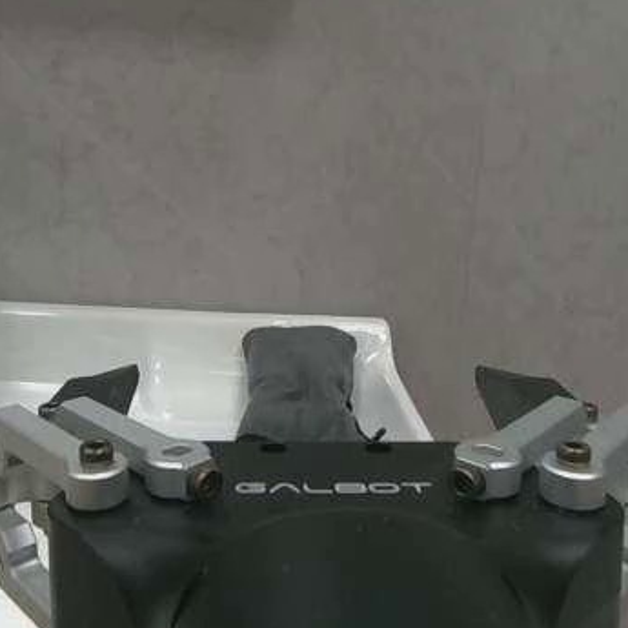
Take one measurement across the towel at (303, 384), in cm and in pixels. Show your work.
True span ≈ 8.5 cm
Endpoints: (246, 384), (354, 384)
Span in the image = 354 - 246 = 108 px
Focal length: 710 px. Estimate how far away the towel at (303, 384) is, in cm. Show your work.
Depth = focal length · true span / span in the image = 710 · 8.5 / 108 = 55.9 cm
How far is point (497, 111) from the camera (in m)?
0.643
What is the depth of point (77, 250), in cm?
64.0
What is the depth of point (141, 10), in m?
0.600
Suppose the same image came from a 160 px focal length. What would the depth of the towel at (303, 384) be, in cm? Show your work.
Depth = focal length · true span / span in the image = 160 · 8.5 / 108 = 12.6 cm
